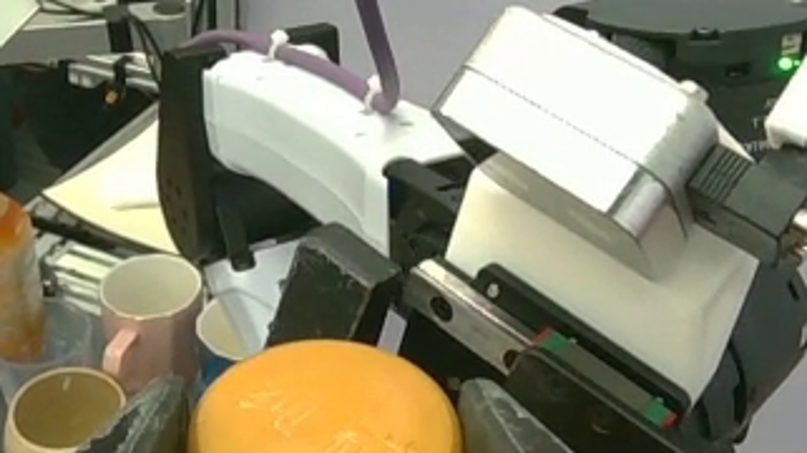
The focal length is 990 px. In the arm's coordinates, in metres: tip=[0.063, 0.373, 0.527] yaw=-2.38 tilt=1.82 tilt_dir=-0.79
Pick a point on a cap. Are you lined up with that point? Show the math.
Cap: pixel (323, 451)
Where the gripper would land if lowered vertically: (325, 395)
Error right in the picture ≈ -0.001 m
Error up in the picture ≈ -0.020 m
Picture right, in the arm's axes = (cos(yaw), sin(yaw)) = (cos(-2.38), sin(-2.38)) = (-0.724, -0.690)
Picture up, in the arm's axes = (-sin(yaw), cos(yaw)) = (0.690, -0.724)
Move = error right · picture right + error up · picture up = -0.001 · (-0.724, -0.690) + (-0.020) · (0.690, -0.724) = (-0.013, 0.015) m
New position = tip + move = (0.063, 0.373) + (-0.013, 0.015) = (0.050, 0.388) m
Length of the move = √((-0.013)² + 0.015²) = 0.01985 m
Lined up (within 0.02 m)? 0.01985 < 0.02, so yes
